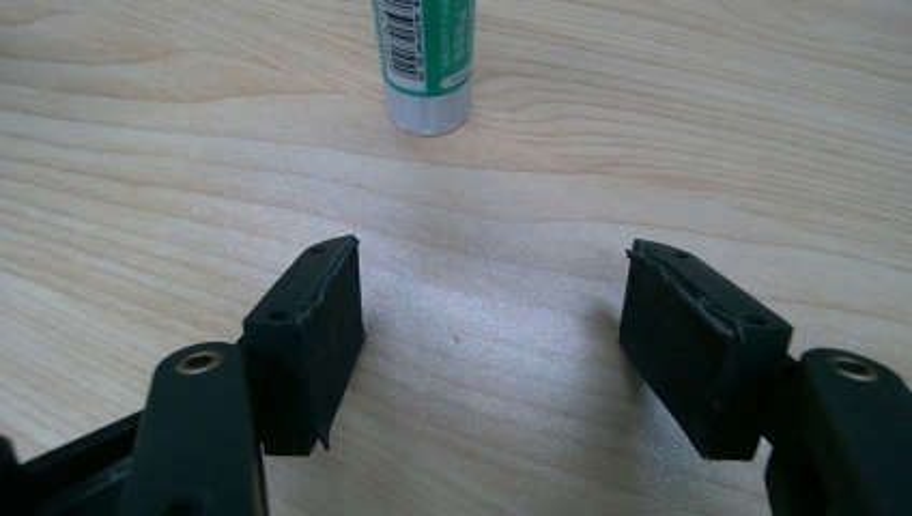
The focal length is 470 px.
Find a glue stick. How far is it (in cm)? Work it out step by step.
Position in the image: (426, 65)
Opposite edges: (383, 68), (472, 68)
Size in the image = 472 - 383 = 89 px
Actual size: about 2.3 cm
Distance from the camera = focal length * actual size / size in the image = 470 * 2.3 / 89 = 12.1 cm
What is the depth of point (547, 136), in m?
0.137
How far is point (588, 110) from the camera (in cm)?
14.2
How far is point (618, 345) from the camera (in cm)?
10.7
